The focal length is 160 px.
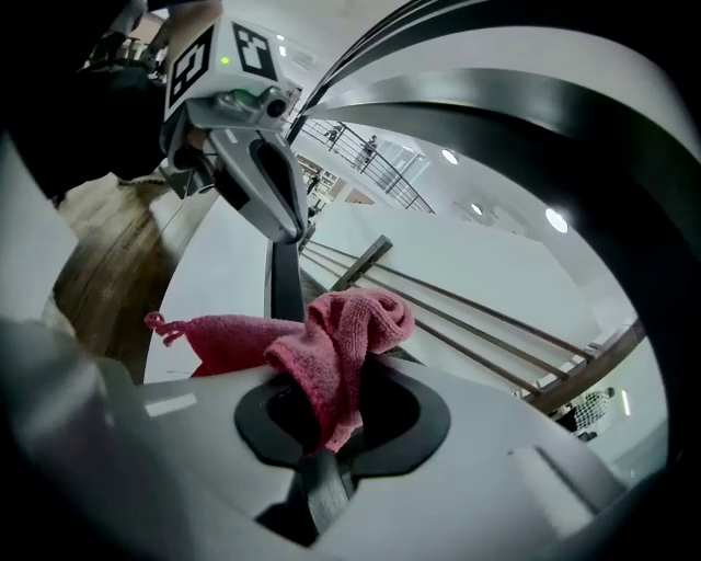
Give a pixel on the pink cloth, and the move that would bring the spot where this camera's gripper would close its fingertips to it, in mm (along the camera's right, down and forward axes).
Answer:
[347, 329], offset (5, -21, -16)

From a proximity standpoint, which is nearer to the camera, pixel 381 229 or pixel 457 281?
pixel 457 281

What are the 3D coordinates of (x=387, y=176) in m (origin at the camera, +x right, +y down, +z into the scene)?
(1.282, -3.328, 5.225)

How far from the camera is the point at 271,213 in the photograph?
112mm

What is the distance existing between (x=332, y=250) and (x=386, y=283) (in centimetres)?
132.9

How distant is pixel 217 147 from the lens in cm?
7.7

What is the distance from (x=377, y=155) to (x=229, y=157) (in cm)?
573.4

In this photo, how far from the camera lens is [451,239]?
53.28 inches

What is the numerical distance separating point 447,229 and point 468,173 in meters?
5.326

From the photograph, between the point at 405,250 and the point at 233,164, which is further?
the point at 405,250

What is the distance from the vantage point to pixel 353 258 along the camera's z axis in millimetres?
2307

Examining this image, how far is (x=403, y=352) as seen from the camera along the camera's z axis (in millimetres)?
1287

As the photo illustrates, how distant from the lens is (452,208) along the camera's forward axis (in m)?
6.719

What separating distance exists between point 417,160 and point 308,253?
5.606 metres

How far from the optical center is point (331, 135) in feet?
13.118

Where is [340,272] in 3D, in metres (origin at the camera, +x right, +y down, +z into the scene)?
(-0.154, -0.001, 2.443)

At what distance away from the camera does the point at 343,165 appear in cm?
423.3

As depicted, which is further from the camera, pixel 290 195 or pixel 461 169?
pixel 461 169
